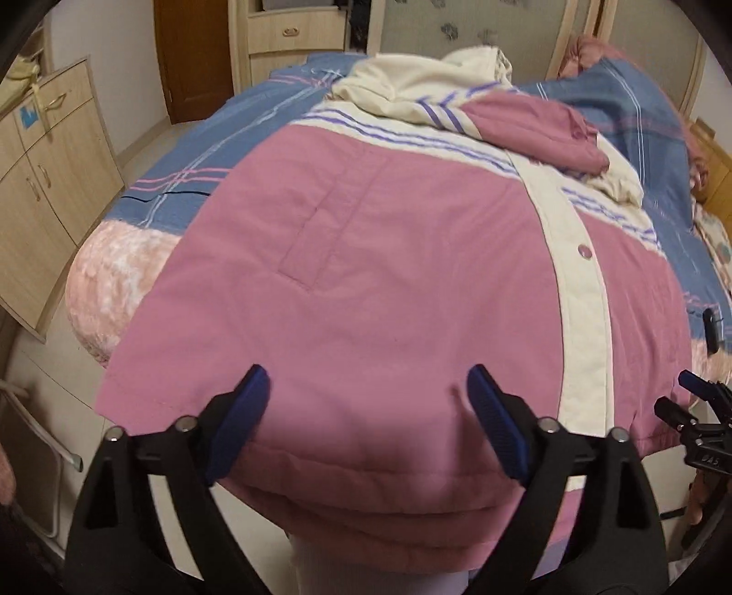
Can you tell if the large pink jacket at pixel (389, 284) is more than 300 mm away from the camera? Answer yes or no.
No.

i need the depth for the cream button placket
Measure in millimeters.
164 mm.

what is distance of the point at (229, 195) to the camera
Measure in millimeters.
170 mm.

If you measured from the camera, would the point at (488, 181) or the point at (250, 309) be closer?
The point at (250, 309).

